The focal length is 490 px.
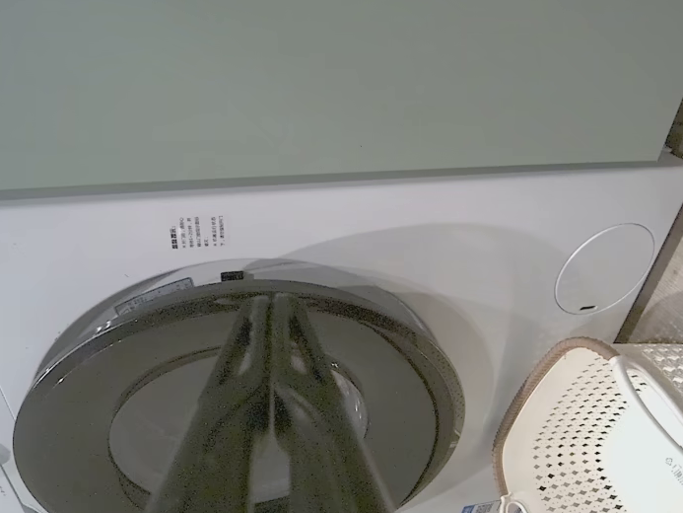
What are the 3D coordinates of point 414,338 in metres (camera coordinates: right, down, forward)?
(0.064, 0.075, 0.452)

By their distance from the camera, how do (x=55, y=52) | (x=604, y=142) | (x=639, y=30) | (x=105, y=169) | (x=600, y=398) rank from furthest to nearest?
1. (x=600, y=398)
2. (x=604, y=142)
3. (x=639, y=30)
4. (x=105, y=169)
5. (x=55, y=52)

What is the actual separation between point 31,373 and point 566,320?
0.56 m

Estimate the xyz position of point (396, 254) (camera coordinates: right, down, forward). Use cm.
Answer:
(4.9, -0.2, 46.1)

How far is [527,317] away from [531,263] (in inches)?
2.81

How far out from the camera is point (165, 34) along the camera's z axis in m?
0.32

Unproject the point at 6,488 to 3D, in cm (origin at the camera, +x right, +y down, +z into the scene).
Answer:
(-39.7, 27.8, 51.9)

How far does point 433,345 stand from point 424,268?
73 millimetres

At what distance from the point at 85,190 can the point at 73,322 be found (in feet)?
0.44

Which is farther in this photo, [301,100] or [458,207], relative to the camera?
[458,207]

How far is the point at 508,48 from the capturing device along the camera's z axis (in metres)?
0.39

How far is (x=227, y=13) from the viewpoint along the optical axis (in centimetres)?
32.0

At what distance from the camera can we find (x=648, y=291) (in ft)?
1.92

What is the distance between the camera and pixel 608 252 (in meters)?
0.53

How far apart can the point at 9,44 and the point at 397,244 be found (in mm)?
345

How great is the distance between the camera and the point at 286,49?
34.2 cm

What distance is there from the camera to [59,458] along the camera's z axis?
0.46 metres

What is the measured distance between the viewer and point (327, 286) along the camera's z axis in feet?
1.38

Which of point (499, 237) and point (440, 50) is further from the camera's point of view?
point (499, 237)

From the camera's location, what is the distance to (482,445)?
662mm

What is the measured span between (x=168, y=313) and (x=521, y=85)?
0.34 metres

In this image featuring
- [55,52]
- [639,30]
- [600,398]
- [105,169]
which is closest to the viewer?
[55,52]

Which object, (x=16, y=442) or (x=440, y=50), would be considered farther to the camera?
(x=16, y=442)
